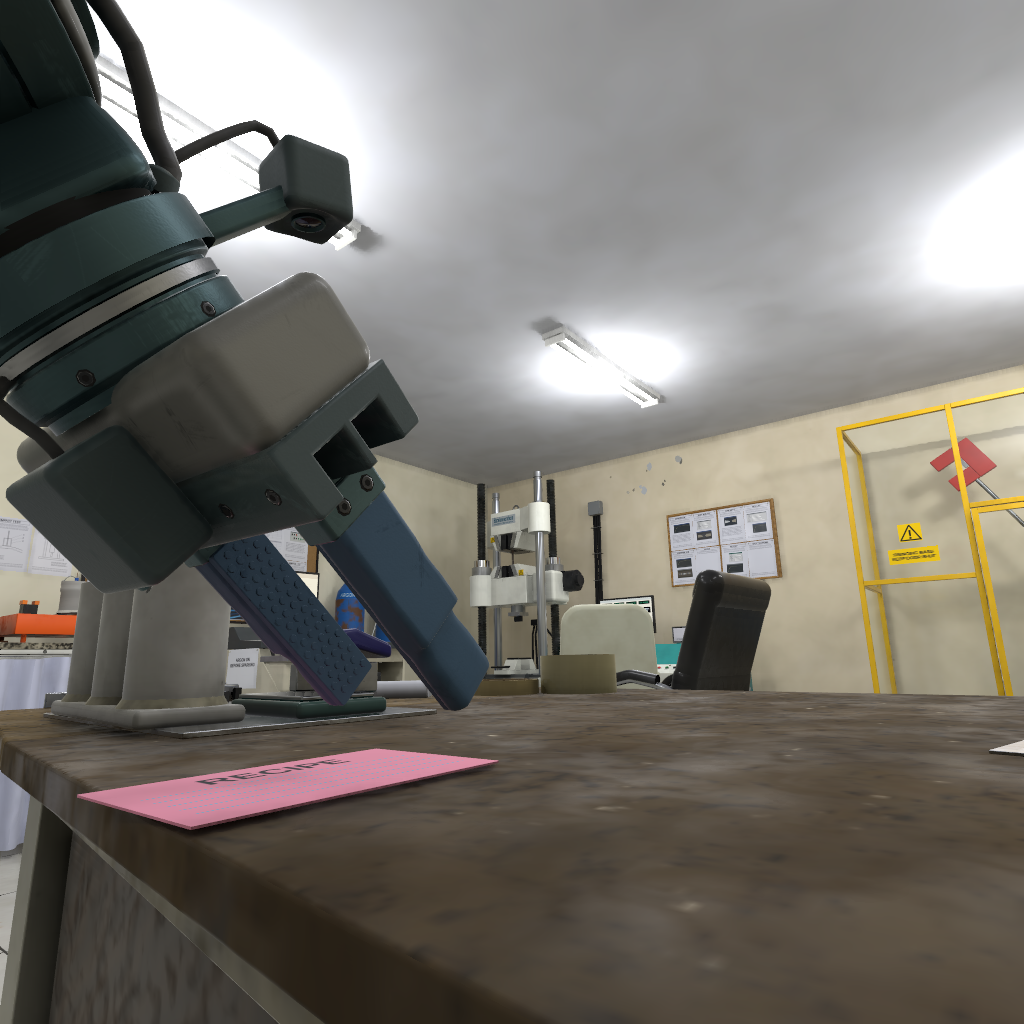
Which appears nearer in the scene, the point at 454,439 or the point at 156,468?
the point at 156,468

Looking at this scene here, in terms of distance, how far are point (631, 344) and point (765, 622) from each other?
2.513m

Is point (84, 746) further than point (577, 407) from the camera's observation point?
No

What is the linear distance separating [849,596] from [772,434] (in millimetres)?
1399

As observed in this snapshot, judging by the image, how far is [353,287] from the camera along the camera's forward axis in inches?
126.15

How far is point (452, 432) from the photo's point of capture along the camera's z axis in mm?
5258

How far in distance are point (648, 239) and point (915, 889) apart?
310.7cm

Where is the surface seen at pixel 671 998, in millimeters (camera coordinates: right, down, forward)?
(20, 62, 81)

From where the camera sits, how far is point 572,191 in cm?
257.7

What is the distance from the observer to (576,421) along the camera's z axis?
16.638ft

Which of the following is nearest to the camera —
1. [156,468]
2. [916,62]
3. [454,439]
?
[156,468]

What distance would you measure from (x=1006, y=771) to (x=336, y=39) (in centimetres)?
239.5

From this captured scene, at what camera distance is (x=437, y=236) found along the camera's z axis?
283.3cm

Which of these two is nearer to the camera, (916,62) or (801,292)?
(916,62)

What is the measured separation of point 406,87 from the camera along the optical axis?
209.6 centimetres

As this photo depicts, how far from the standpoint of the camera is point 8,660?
2.862 metres

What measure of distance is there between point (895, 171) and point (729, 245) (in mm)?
675

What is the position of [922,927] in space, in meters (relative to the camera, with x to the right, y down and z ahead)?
(0.065, 0.066, 0.101)

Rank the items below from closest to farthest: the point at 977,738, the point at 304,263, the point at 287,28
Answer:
the point at 977,738 < the point at 287,28 < the point at 304,263

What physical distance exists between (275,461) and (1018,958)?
15.2cm

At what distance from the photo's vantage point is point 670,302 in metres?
3.398

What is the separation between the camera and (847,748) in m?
0.293

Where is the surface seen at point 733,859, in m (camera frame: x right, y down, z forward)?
(0.048, 0.075, 0.137)
